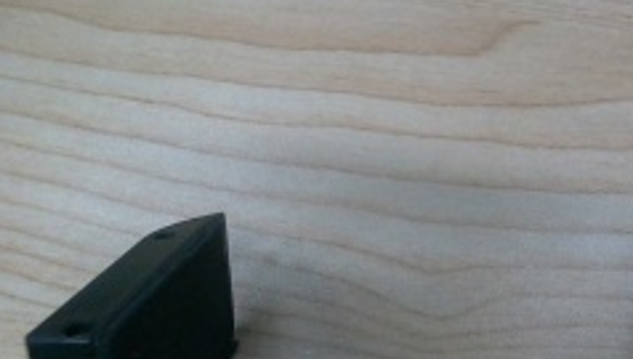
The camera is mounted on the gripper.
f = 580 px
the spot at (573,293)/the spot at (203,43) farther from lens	the spot at (203,43)
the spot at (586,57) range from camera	0.12 m
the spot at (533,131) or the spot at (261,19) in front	the spot at (533,131)
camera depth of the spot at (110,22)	0.15 m
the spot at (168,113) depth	0.13 m
